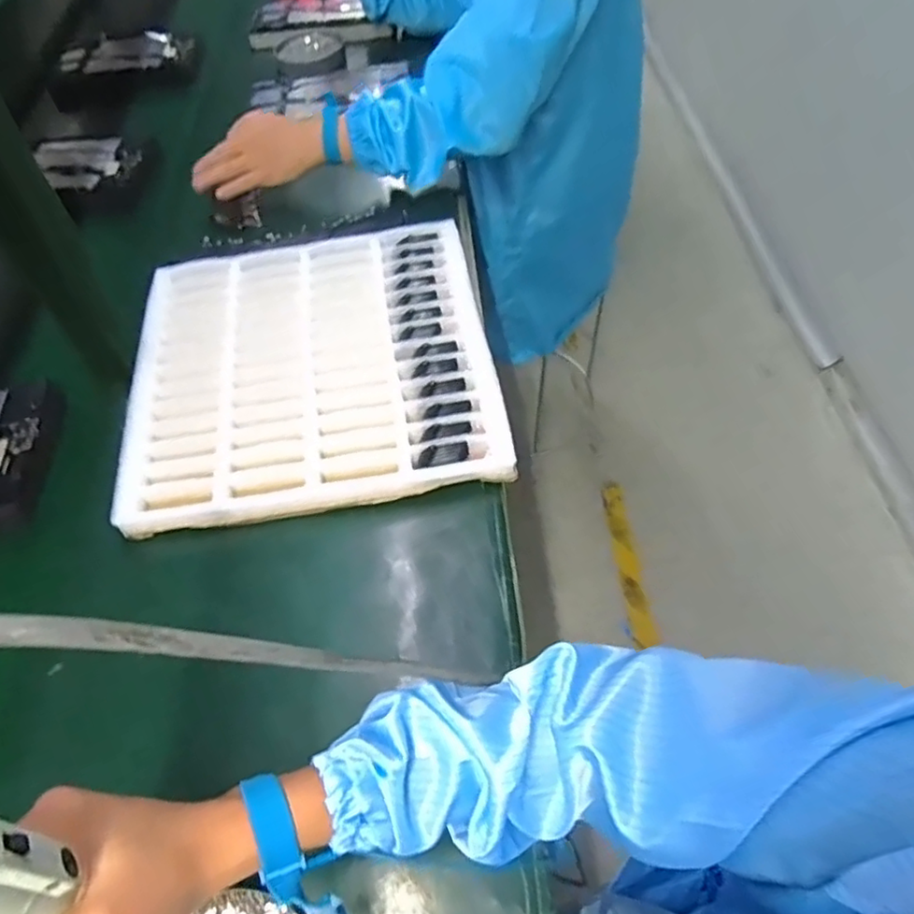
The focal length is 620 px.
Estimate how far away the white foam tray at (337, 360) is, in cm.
61.1
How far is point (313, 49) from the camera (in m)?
1.02
